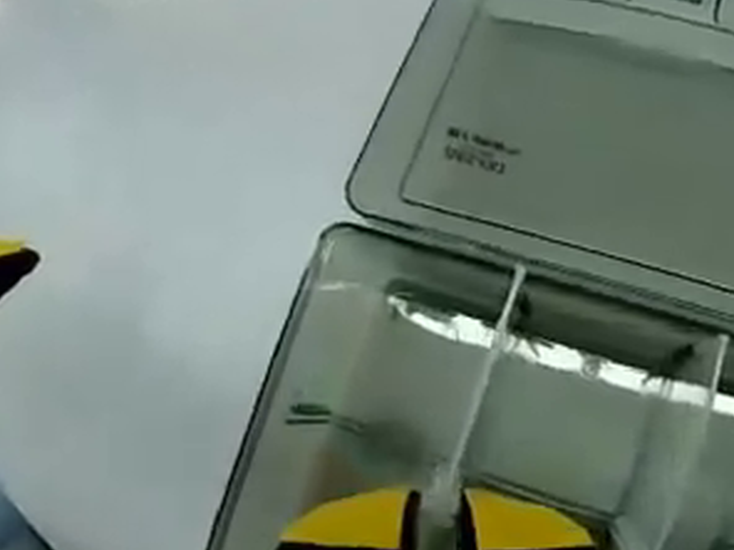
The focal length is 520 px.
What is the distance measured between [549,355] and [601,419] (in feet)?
0.09

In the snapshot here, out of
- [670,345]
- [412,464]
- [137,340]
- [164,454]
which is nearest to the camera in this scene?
[670,345]

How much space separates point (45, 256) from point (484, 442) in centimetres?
25.6

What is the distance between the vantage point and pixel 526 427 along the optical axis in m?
0.15

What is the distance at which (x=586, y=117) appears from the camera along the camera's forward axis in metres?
0.15

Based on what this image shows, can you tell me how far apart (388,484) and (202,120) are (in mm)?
188

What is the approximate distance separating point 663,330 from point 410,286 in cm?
8.1

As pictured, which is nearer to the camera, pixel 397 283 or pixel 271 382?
pixel 271 382

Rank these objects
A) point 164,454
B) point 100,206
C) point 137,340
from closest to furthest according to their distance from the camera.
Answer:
point 164,454 → point 137,340 → point 100,206

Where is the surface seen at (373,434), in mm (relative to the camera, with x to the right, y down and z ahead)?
(2, 54, 171)

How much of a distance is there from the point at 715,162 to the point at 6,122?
0.46 metres

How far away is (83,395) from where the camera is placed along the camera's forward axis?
22.5cm

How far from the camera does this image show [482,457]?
0.16m

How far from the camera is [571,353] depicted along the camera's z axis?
156mm

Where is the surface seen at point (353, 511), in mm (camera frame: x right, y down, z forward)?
(-3, 47, 97)

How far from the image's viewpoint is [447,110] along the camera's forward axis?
160 millimetres

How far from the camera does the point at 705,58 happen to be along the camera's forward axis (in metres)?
0.14

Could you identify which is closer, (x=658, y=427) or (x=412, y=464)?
(x=658, y=427)

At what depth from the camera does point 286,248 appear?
0.20 m

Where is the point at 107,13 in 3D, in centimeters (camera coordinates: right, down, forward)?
(-19.9, -19.1, 32.1)

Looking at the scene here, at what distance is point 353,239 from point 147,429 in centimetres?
13.4

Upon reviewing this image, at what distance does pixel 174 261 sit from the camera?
224 millimetres

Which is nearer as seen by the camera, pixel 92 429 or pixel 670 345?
pixel 670 345
